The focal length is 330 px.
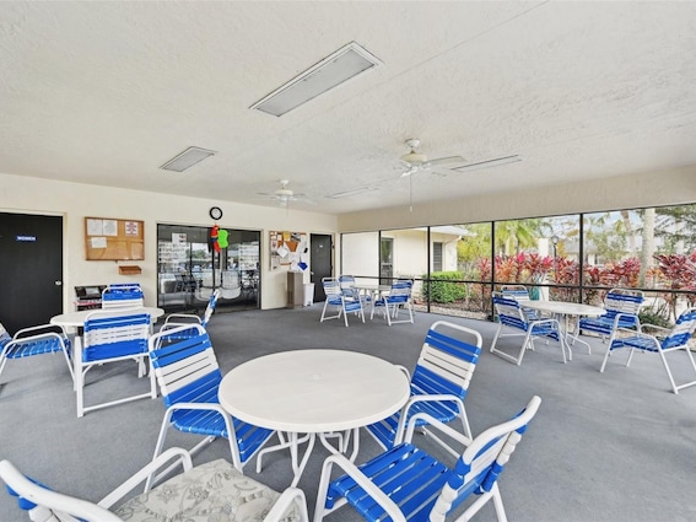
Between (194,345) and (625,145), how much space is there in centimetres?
508

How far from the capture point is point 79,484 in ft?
6.11

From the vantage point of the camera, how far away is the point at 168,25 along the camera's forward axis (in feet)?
6.09

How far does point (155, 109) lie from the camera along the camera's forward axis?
290 centimetres

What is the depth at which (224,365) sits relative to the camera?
3931 millimetres

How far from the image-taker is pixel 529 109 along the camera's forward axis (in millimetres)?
3057

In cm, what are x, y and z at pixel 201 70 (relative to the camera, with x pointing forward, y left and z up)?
(233, 107, 138)

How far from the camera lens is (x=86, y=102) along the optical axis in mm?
2705

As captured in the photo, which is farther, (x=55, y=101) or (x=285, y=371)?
(x=55, y=101)

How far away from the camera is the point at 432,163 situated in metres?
3.79

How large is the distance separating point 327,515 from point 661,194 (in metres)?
6.28

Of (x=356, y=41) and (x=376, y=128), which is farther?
(x=376, y=128)

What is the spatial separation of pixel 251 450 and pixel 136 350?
204cm

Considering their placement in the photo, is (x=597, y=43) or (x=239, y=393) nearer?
(x=239, y=393)

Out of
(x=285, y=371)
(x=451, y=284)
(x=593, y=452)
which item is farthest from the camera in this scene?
(x=451, y=284)

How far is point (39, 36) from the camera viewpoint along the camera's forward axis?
1.90 meters

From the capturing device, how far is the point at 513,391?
339 cm

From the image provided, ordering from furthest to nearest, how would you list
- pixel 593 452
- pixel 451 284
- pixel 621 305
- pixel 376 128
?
pixel 451 284, pixel 621 305, pixel 376 128, pixel 593 452

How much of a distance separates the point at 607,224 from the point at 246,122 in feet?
20.3

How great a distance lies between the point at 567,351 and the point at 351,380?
430 cm

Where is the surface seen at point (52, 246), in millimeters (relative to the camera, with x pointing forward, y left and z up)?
(5299, 5031, 250)

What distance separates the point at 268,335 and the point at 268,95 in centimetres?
395

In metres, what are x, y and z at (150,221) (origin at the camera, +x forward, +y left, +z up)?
(6.32, 3.95, 0.78)
